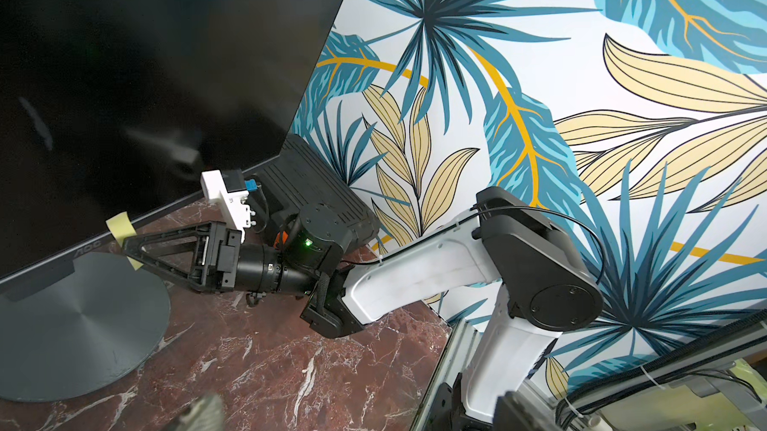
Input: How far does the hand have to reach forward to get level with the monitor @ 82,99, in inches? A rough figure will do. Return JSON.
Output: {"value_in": 6}
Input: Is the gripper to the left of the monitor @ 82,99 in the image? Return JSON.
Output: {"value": false}
